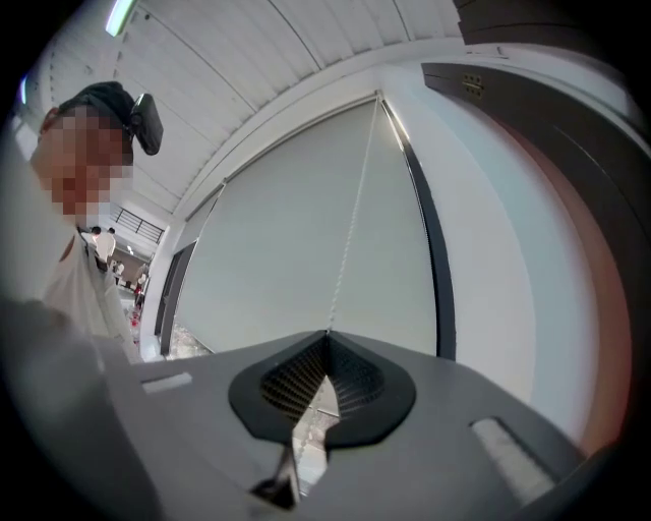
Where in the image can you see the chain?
(351, 229)

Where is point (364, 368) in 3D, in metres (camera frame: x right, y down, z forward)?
(0.018, 0.058, 0.069)

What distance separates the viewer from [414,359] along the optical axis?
6.3 cm

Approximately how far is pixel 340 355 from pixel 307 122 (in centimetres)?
141.6

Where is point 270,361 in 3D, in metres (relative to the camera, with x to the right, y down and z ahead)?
(-0.029, 0.050, 0.063)

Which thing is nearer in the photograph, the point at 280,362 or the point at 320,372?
the point at 280,362

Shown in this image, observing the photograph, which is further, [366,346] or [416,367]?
[366,346]

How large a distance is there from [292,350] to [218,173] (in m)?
2.076

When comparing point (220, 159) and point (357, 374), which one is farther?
point (220, 159)

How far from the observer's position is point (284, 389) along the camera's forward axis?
63mm

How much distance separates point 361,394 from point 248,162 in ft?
5.676

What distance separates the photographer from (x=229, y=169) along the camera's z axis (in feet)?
4.407

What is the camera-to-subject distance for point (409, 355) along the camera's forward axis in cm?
6.7

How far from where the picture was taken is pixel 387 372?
0.057 meters

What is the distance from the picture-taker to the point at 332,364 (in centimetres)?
9.4

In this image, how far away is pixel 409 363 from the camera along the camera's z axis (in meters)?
0.060

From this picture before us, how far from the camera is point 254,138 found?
1.077 metres

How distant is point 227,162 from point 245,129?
437 millimetres
